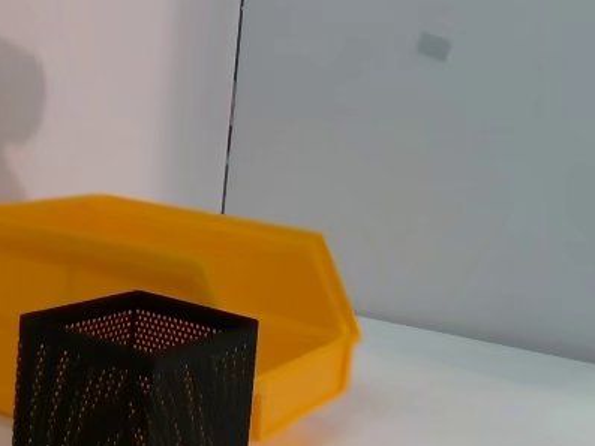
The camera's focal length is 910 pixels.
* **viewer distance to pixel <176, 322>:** 16.5 inches
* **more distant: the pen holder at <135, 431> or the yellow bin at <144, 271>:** the yellow bin
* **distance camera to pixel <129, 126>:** 30.3 inches
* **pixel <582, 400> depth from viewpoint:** 26.7 inches
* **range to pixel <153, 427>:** 13.5 inches
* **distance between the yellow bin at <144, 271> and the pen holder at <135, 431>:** 5.4 inches
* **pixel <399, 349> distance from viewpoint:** 30.1 inches
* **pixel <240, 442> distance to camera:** 15.6 inches
